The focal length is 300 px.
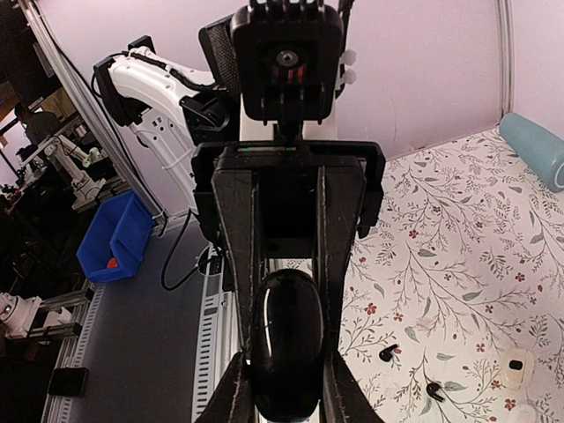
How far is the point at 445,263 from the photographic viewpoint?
1.431 feet

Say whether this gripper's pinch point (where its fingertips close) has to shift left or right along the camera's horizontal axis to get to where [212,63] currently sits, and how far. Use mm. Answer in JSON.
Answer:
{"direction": "left", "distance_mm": 56}

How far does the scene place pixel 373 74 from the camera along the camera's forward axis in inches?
24.17

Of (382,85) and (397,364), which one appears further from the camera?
(382,85)

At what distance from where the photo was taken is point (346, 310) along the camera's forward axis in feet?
1.45

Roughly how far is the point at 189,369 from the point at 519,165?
77.4 cm

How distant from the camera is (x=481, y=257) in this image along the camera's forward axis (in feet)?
1.36

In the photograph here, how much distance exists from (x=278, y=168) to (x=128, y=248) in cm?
66.5

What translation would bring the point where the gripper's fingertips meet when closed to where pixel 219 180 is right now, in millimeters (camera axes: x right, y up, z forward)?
(-30, 66, 42)

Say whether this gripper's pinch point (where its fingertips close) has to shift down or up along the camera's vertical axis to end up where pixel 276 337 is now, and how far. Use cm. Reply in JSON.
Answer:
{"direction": "up", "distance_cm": 1.7}

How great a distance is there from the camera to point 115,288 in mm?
673

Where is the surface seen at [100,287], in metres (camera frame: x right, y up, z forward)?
(-0.501, -0.213, 0.698)

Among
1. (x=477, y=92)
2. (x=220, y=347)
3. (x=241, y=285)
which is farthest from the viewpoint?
(x=477, y=92)

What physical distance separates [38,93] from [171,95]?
0.75 meters

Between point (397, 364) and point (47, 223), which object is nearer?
point (397, 364)

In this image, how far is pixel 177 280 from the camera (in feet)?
2.03

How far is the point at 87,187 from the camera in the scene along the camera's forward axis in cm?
113.4

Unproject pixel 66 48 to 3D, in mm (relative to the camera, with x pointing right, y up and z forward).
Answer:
(-497, 371, 494)

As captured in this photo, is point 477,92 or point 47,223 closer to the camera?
point 477,92

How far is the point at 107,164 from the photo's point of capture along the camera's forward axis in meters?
1.17

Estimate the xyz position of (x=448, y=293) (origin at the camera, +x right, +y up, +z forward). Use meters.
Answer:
(0.250, -0.128, 0.397)

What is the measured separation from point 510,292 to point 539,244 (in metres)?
0.12

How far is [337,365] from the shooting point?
0.264ft

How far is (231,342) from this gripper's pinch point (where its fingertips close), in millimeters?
417

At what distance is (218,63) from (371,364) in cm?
39.9

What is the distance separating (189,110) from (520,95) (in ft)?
2.63

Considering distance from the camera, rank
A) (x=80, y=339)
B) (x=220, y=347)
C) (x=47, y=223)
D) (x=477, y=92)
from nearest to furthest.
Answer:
(x=220, y=347) → (x=80, y=339) → (x=477, y=92) → (x=47, y=223)
